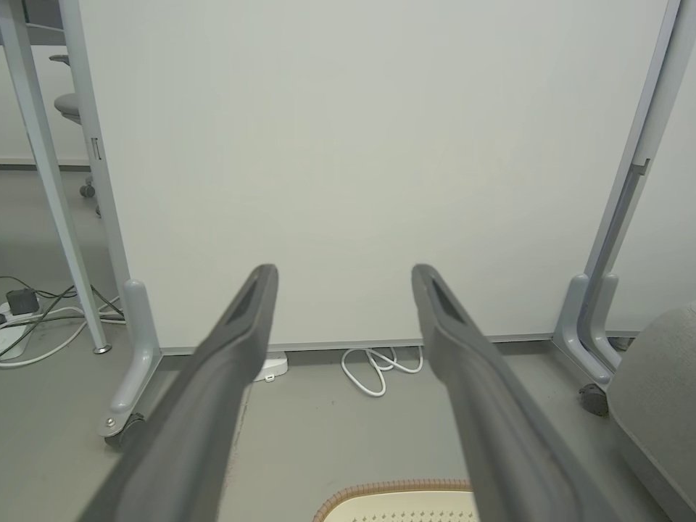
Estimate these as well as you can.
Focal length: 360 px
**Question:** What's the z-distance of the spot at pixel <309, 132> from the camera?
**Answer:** Roughly 61.4 cm

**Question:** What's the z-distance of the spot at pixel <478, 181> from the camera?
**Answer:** Roughly 68.1 cm

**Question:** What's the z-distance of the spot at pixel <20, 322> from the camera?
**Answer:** Roughly 93.3 cm

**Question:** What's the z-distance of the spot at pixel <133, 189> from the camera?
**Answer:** Roughly 63.2 cm

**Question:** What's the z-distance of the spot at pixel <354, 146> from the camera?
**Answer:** Roughly 63.1 cm

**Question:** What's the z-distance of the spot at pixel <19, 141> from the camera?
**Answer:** Roughly 262.5 cm

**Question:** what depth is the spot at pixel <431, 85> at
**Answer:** Roughly 59.7 cm

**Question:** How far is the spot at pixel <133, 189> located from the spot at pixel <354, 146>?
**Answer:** Roughly 40.4 cm

